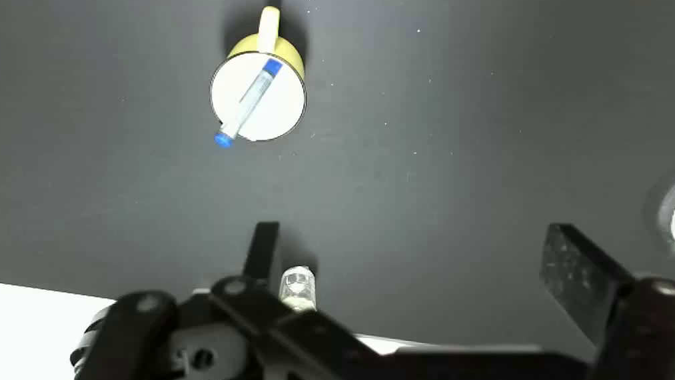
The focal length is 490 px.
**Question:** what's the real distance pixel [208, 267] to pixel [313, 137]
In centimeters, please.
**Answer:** 26.6 cm.

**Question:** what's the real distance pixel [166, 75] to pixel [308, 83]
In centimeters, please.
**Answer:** 16.3 cm.

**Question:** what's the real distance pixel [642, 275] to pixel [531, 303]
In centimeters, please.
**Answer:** 16.2 cm.

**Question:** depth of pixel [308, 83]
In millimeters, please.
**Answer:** 563 mm.

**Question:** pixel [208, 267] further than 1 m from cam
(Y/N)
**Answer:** N.

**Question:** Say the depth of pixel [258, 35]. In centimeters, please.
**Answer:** 49.5 cm.

